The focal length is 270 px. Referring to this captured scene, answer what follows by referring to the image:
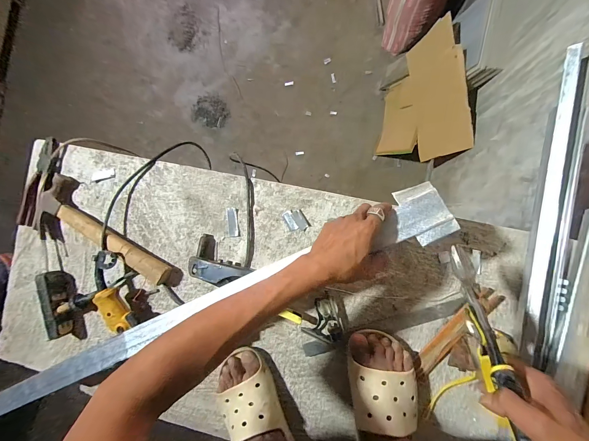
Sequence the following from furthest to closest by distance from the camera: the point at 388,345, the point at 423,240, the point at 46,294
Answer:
the point at 46,294 > the point at 388,345 > the point at 423,240

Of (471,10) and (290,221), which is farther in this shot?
(471,10)

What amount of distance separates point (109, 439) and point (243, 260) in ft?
1.061

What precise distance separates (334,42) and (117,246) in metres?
1.623

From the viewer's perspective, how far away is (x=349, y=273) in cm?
33.7

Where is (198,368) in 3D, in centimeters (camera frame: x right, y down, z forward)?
(-9.6, 14.7, 26.7)

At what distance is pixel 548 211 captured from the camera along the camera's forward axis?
423mm

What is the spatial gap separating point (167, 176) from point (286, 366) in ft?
1.451

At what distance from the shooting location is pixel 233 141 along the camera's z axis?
1667 mm

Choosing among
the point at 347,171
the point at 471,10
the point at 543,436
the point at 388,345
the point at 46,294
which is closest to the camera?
the point at 543,436

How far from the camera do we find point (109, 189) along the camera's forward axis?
1.855ft

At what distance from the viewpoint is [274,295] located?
30.1 centimetres

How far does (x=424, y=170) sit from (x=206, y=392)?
1.473 metres

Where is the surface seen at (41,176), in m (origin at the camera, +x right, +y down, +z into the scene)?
(-0.531, -0.091, 0.563)

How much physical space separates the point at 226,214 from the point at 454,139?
1.069 m

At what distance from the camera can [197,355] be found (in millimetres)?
265

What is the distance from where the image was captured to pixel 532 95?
78.3 centimetres

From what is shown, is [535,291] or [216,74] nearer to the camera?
[535,291]

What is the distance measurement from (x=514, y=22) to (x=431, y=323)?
1116 millimetres

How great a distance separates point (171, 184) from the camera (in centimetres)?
54.6

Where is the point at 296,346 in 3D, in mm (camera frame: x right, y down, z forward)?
(5, 240, 509)

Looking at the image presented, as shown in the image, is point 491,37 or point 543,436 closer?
point 543,436

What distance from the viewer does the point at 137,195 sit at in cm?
55.7
